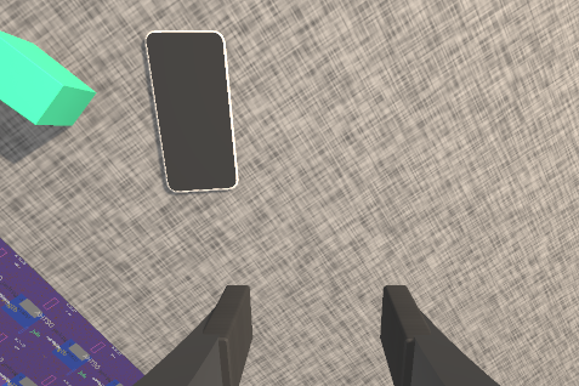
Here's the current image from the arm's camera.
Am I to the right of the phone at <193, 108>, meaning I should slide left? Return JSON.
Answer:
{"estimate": true}
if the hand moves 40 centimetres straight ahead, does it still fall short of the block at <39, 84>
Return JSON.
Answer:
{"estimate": false}
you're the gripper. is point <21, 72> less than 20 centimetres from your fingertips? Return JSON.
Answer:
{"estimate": false}
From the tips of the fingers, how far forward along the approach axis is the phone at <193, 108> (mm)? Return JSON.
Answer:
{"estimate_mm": 280}
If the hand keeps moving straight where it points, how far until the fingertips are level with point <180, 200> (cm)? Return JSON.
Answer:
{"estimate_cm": 28.1}
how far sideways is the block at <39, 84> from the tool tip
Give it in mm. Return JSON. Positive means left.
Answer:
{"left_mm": 228}
